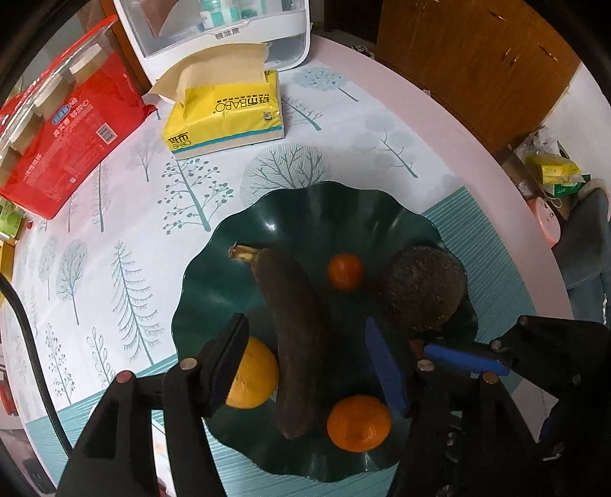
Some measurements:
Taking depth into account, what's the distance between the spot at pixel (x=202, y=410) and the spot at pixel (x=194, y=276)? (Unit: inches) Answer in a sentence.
distance from the spot at pixel (x=202, y=410) to the spot at pixel (x=194, y=276) is roughly 5.0 inches

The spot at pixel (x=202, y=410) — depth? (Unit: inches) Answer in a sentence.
The camera is separated from the spot at pixel (x=202, y=410) by 2.4 inches.

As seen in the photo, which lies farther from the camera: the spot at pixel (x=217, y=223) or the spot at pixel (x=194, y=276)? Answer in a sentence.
Between the spot at pixel (x=194, y=276) and the spot at pixel (x=217, y=223), the one that lies farther from the camera is the spot at pixel (x=217, y=223).

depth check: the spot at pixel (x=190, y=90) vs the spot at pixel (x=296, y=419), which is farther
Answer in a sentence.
In terms of distance to the camera, between the spot at pixel (x=190, y=90) and the spot at pixel (x=296, y=419) the larger belongs to the spot at pixel (x=190, y=90).

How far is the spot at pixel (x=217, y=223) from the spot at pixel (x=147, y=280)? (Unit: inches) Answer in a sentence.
The 3D distance between the spot at pixel (x=217, y=223) and the spot at pixel (x=147, y=280) comes to 3.6 inches.

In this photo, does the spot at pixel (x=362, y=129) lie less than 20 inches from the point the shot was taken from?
Yep.

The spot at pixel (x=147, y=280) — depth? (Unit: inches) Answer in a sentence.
The range from the camera to the spot at pixel (x=147, y=280) is 7.7 inches.

